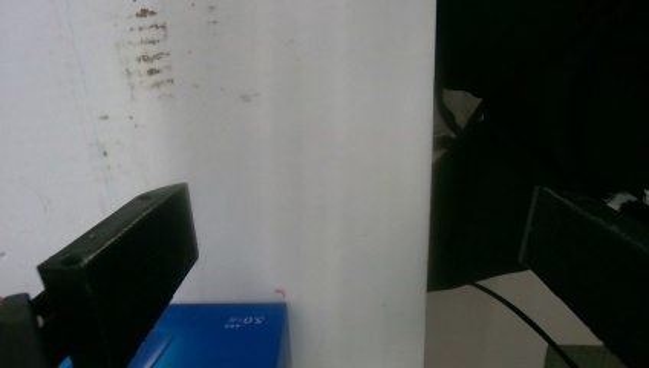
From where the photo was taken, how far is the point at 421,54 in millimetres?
280

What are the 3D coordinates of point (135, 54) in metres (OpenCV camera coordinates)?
(-0.159, -0.109, 0.277)

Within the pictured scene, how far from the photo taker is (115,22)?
0.890 ft

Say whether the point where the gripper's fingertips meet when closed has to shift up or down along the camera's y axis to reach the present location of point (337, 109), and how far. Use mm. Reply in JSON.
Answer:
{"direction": "up", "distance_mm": 72}

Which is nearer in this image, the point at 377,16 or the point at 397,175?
the point at 377,16

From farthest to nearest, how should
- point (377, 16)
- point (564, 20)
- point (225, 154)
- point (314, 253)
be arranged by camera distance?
point (564, 20) > point (314, 253) > point (225, 154) > point (377, 16)

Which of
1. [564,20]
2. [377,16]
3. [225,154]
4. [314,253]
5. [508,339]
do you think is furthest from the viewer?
[508,339]

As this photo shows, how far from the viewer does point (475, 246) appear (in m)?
0.406

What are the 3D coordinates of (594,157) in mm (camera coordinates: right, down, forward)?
(273, -28, 334)

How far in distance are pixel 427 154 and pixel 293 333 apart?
0.223 m

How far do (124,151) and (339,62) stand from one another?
20.5 centimetres

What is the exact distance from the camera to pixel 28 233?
1.023 feet

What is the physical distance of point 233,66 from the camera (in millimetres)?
280

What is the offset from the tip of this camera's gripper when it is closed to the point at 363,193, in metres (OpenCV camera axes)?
(0.026, 0.001, 0.193)

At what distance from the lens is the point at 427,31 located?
0.276m

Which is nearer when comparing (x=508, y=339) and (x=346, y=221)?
(x=346, y=221)

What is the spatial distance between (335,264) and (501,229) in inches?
8.63

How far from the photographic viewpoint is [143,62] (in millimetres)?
278

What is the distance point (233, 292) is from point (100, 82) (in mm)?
224

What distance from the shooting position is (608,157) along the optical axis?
0.324 meters

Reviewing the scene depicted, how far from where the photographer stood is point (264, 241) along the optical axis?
1.036 feet

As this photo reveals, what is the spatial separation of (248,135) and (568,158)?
33.4 cm

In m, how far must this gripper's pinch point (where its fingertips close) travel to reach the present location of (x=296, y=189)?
0.195

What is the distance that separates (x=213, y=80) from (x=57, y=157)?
0.523 feet

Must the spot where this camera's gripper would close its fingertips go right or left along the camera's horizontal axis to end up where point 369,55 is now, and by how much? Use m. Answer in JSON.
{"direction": "right", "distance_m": 0.028}

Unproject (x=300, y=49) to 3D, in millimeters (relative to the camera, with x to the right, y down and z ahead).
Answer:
(-20, -112, 278)

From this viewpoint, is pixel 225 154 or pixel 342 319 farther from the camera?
pixel 342 319
